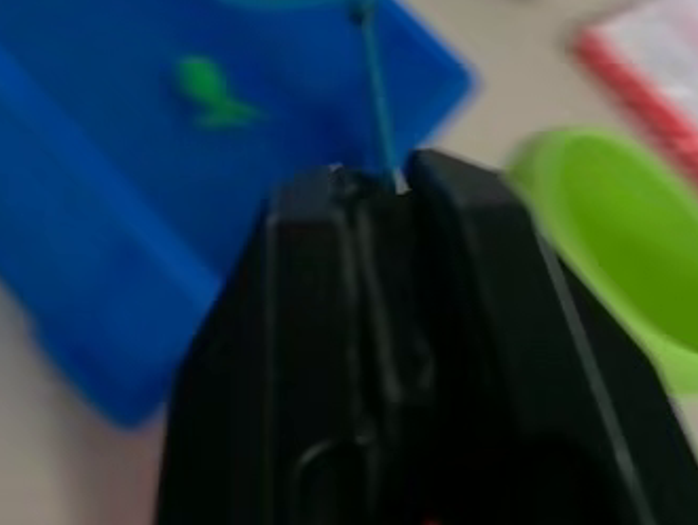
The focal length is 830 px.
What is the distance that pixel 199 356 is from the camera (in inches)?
2.66

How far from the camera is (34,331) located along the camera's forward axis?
26.5 cm

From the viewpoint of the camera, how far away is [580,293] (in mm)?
69

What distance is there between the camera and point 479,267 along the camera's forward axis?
6.7 cm

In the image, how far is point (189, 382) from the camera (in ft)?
0.22

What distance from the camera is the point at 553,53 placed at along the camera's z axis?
60.5cm
